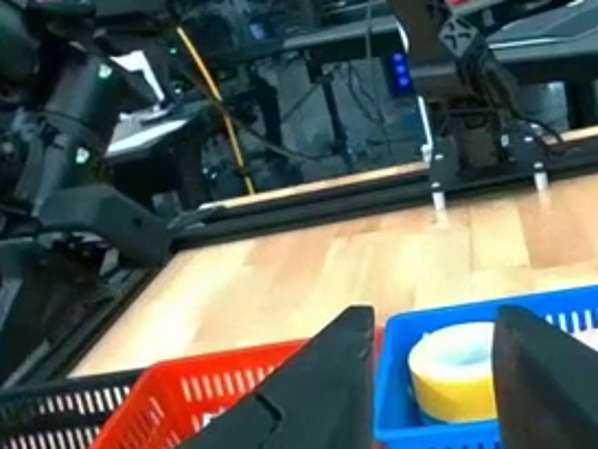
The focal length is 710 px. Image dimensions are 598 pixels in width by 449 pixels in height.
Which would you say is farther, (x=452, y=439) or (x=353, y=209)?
(x=353, y=209)

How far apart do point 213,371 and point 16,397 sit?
0.443 feet

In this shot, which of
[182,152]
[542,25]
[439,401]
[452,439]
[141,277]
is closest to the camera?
[452,439]

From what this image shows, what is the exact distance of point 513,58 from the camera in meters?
1.11

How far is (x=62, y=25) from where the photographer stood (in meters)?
0.43

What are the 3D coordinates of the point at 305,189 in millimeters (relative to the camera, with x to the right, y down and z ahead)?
(11, -45, 911)

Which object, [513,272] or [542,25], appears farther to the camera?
[542,25]

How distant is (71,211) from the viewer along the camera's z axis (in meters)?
0.38

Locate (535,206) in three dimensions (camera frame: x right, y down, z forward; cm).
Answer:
(23.1, -1.7, 67.2)

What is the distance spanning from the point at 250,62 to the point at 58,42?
282.4cm

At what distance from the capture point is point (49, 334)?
1.319ft

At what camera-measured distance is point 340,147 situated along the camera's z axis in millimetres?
3308

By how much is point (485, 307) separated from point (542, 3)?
1.28 m

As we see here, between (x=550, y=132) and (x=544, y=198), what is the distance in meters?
0.10

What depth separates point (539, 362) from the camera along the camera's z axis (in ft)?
0.27

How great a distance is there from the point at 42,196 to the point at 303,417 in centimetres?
35.2

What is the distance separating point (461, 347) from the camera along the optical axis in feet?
1.22

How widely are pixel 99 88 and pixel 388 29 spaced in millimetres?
1087

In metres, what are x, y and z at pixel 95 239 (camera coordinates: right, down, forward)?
(-0.109, 0.008, 0.397)

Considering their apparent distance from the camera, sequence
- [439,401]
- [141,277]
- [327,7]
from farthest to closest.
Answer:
[327,7], [141,277], [439,401]

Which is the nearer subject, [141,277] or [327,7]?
[141,277]

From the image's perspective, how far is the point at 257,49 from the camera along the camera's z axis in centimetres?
314.5

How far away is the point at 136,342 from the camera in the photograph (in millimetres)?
628
